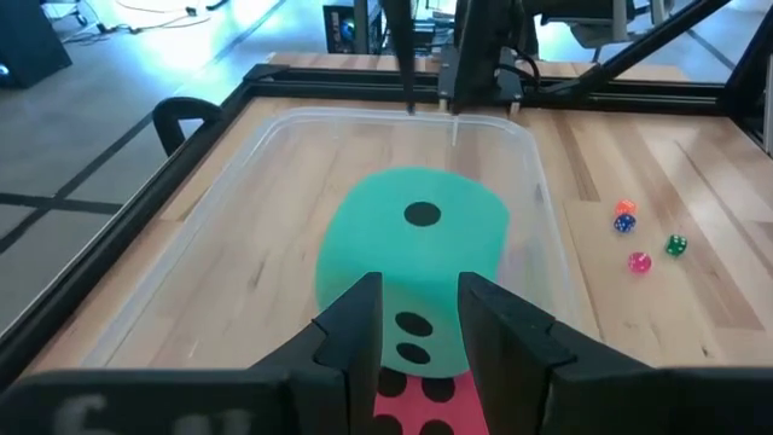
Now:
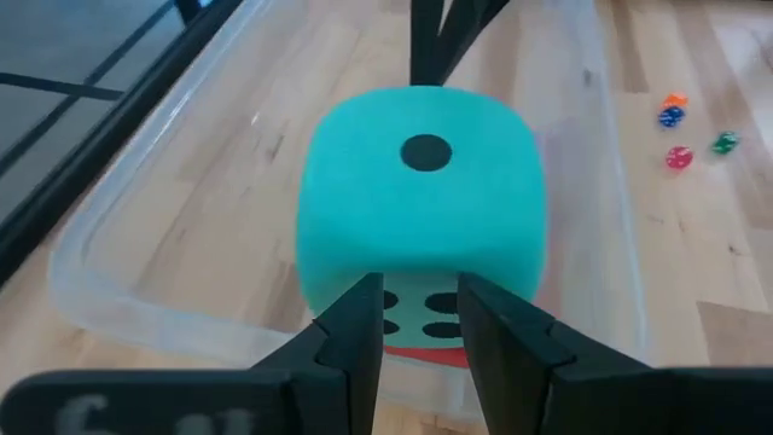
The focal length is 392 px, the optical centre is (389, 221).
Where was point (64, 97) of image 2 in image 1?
[32, 210]
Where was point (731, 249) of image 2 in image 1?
[704, 351]
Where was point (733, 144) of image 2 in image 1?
[683, 246]
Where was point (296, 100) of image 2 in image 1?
[278, 226]
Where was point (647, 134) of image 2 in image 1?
[607, 241]
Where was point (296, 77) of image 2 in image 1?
[277, 203]
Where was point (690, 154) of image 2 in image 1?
[648, 258]
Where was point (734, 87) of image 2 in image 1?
[673, 193]
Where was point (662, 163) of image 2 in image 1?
[625, 269]
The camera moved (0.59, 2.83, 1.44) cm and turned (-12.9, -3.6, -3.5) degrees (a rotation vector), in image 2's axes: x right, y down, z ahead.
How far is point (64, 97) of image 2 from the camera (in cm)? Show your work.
Match in image 1: (32, 210)
Lens distortion: small
Without the rotation = (32, 210) rotated by (12.9, 3.6, 3.5) degrees = (66, 102)
Shift in y = 102 - 97 = 5 px, too small to triangulate
Depth by eye ~ 178.2 cm
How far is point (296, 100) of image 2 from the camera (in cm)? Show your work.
Match in image 1: (278, 226)
Lens distortion: small
Without the rotation = (278, 226) rotated by (12.9, 3.6, 3.5) degrees = (305, 131)
Shift in y = 131 - 100 = 31 px
Pixels from centre = 131 - 221 = -90 px
Depth = (focal length * move down - pixels from centre * move ahead) / shift = (392 * 2.83 - (-90) * 1.44) / 31 = (1109.36 - (-129.6)) / 31 = 1238.96 / 31 = 40.0 cm
